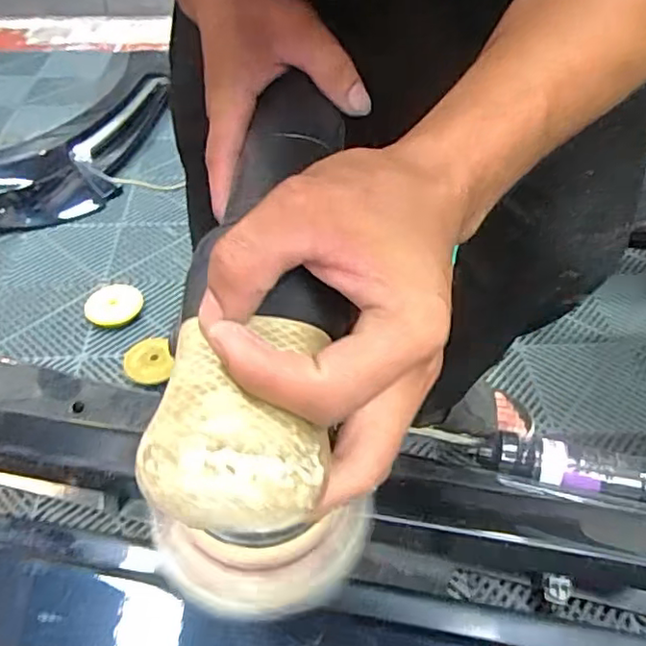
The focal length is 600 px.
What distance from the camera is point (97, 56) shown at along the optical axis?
77.47 inches

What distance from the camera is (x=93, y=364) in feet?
3.414

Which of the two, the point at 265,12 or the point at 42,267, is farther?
the point at 42,267

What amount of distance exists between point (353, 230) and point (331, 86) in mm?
180

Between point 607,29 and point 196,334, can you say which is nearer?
point 196,334

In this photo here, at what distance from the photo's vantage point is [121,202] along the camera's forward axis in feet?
4.494

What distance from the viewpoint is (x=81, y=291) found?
3.837 ft

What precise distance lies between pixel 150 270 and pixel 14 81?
39.26 inches

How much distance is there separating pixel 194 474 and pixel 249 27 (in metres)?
0.265

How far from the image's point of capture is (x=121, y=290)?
1.153 meters

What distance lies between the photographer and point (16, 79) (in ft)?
5.854

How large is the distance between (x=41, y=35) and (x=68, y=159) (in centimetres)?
94.8

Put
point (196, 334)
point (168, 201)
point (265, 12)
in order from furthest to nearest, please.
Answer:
point (168, 201)
point (265, 12)
point (196, 334)

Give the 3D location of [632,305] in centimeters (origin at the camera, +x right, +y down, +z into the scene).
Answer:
(62.5, -3.6, 122.1)

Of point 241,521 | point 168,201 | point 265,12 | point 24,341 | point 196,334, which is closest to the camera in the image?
point 241,521

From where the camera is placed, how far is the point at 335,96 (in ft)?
1.155

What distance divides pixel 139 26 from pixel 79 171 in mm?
1067

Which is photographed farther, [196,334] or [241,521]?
[196,334]

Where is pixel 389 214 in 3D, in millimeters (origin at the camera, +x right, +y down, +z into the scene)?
(23, -38, 211)

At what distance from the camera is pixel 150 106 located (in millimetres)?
1565

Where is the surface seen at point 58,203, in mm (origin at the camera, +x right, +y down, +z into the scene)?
(-584, -264, 1332)

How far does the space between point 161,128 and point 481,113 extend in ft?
4.675

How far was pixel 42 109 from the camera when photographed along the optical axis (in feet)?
5.802
